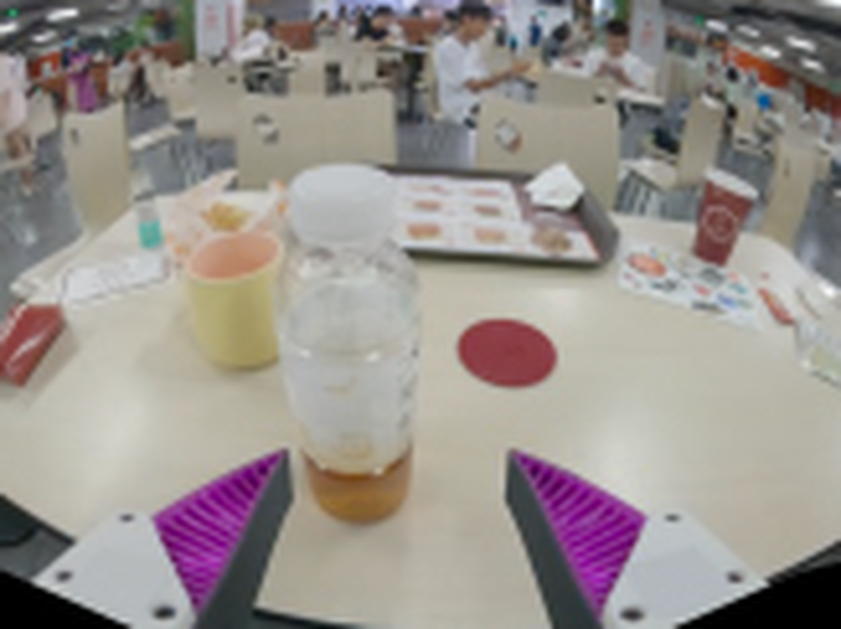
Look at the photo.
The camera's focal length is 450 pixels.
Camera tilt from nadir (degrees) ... 53 deg
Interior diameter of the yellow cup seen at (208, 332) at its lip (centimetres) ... 8.0 cm
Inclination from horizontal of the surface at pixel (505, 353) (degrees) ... 1 deg
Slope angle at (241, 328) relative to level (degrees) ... 84 deg
